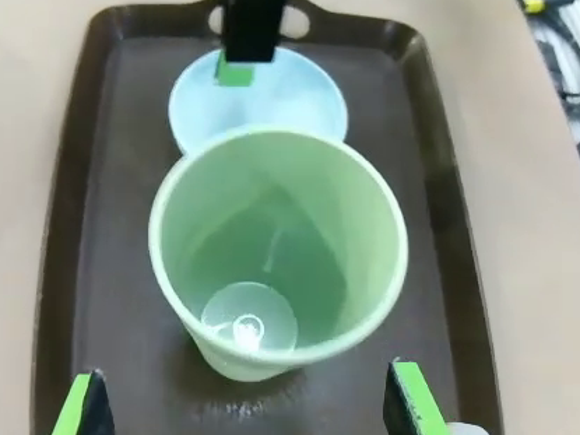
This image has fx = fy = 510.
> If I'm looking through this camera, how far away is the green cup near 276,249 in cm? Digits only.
27.2
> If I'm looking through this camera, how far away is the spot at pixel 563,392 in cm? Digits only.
33.0
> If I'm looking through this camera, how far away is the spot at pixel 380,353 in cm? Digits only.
32.0
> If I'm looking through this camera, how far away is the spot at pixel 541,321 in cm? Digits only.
35.3
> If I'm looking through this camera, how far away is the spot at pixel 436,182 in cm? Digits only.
37.4
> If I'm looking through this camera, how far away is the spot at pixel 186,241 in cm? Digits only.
21.0
